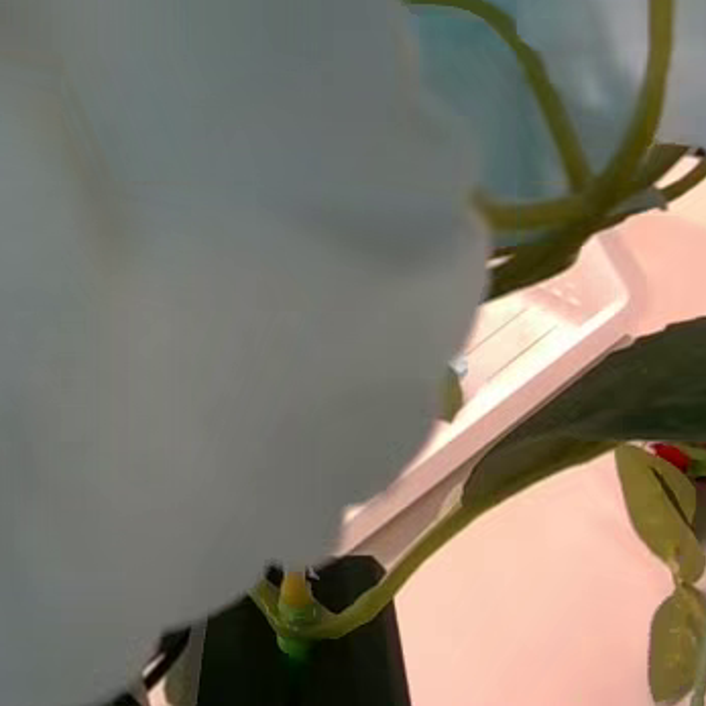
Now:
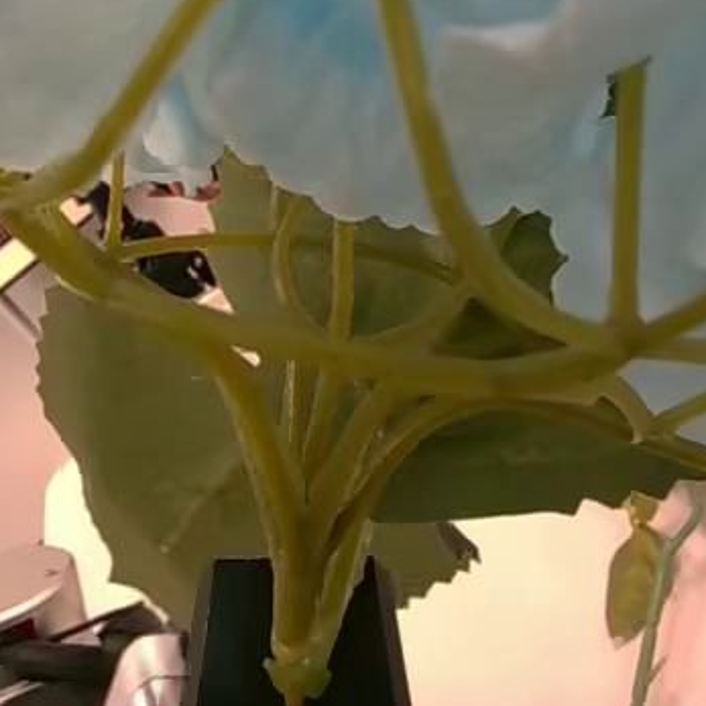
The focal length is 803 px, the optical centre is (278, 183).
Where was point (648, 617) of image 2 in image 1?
[694, 684]
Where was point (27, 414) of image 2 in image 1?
hidden
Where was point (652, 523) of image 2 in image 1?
[697, 584]
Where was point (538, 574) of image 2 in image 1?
[577, 626]
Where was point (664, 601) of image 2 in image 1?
out of view
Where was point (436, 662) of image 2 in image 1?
out of view
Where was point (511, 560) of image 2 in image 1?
[549, 609]
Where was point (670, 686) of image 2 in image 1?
out of view
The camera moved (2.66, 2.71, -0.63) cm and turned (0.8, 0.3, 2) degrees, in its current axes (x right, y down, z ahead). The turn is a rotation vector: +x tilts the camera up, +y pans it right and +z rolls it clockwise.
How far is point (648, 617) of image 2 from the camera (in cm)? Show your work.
Match in image 1: (694, 684)
Lens distortion: too large to triangulate
Estimated depth ≈ 37.8 cm
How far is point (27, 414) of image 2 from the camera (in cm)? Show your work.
Match in image 1: hidden, so can't triangulate
Estimated depth ≈ 233.8 cm
